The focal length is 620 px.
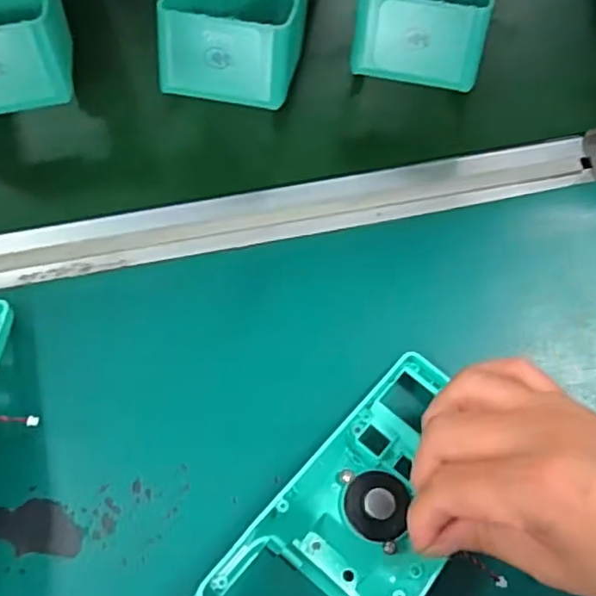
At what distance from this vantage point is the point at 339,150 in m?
0.415

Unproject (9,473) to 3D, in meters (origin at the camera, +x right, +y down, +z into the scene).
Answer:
(-0.155, 0.096, 0.339)

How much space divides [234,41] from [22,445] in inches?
10.23

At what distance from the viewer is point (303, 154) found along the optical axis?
0.414 metres

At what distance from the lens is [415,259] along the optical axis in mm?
379

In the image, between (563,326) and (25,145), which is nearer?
(563,326)

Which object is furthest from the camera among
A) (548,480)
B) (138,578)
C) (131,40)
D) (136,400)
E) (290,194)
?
(131,40)

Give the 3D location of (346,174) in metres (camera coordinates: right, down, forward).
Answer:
(0.032, -0.078, 0.409)

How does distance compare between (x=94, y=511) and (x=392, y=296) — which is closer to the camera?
(x=94, y=511)

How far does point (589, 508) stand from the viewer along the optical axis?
0.693ft

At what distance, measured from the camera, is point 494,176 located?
1.297 ft

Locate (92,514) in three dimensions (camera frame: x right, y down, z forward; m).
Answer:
(-0.109, 0.117, 0.330)

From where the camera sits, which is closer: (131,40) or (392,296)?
(392,296)

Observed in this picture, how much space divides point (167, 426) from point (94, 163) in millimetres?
188

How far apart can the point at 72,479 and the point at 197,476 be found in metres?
0.068

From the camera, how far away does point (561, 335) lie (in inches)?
13.88

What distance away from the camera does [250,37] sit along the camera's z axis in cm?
38.3

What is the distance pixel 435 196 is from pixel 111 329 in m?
0.212

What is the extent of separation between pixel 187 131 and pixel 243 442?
8.33 inches

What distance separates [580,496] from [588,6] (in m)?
0.379

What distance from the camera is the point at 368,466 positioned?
319 millimetres

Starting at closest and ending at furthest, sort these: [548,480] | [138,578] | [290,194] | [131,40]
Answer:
[548,480] < [138,578] < [290,194] < [131,40]

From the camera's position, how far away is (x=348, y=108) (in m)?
0.424
